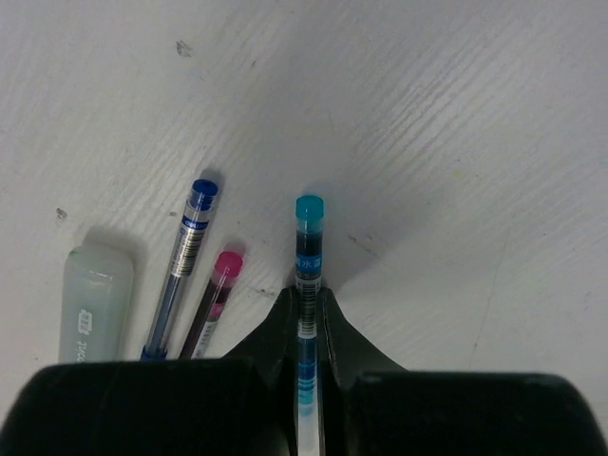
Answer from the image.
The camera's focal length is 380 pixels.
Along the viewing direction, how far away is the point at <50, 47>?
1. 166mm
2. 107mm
2
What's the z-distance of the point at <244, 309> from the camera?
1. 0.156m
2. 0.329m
1
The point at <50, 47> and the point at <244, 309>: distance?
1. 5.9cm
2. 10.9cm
2
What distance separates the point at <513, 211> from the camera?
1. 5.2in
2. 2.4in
1
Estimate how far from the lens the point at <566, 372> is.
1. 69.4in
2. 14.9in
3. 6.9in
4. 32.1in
3
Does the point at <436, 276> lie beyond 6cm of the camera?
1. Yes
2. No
1
